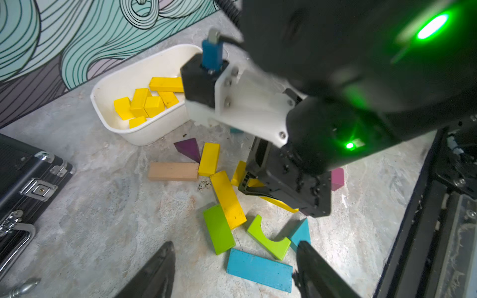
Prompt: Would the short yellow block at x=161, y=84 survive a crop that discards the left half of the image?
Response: no

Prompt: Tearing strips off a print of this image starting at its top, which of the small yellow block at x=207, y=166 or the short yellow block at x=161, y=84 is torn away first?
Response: the short yellow block

